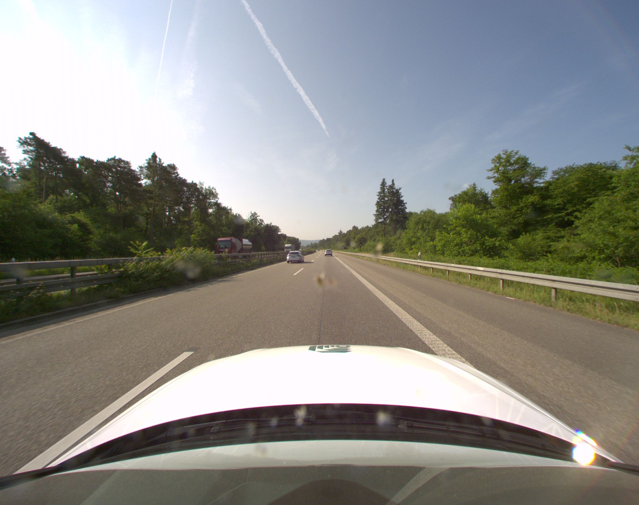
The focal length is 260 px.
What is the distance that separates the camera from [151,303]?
26.3 ft

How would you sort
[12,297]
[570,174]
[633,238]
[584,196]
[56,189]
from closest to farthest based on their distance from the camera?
[12,297] → [633,238] → [584,196] → [570,174] → [56,189]

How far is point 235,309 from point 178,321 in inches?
53.9

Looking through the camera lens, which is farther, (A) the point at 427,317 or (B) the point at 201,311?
(B) the point at 201,311

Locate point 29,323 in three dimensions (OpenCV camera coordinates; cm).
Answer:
(-642, 155, 588)

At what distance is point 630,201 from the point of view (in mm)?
13332

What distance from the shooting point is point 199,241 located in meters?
74.7

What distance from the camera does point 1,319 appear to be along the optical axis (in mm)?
5622

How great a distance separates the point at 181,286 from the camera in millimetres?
11716

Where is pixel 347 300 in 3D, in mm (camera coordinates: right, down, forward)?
(870, 1438, 7843)

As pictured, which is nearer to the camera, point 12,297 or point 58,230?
point 12,297

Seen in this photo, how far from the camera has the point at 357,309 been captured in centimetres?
655

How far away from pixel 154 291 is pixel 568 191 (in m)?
41.0

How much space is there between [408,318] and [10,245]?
137 feet

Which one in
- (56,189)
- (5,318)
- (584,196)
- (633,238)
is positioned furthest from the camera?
(56,189)

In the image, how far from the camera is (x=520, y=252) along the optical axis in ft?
67.6

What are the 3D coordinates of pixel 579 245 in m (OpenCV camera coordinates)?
(16.33, -0.45, 15.59)

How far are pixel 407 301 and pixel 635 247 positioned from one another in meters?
15.8

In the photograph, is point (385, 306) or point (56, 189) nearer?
point (385, 306)

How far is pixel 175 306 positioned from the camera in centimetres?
752

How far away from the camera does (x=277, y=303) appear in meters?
7.50

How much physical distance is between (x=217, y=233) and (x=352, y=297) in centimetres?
7317

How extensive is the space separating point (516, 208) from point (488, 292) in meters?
30.7
